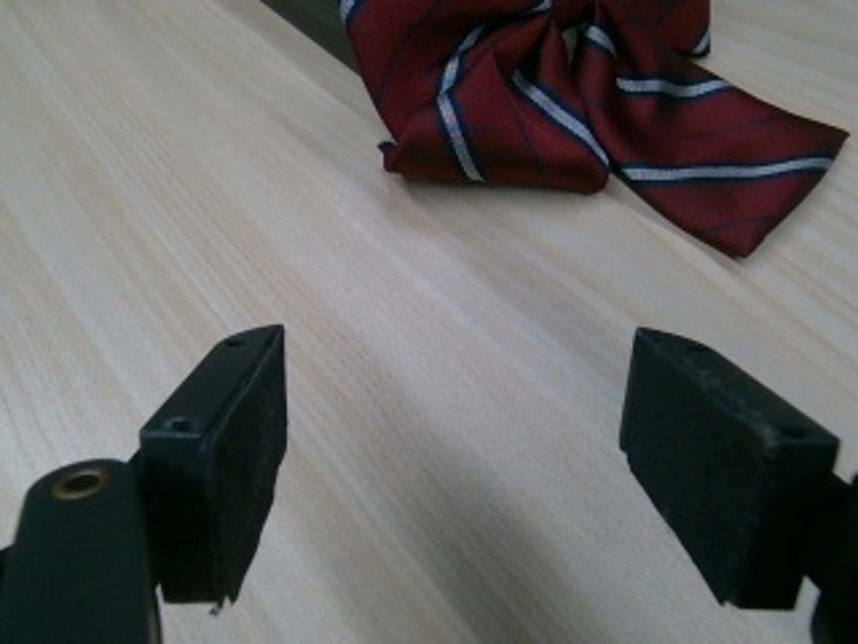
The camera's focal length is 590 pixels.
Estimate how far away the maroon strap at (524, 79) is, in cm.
17.2
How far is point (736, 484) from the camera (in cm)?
7.1
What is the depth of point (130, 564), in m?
0.05
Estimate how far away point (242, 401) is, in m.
0.08
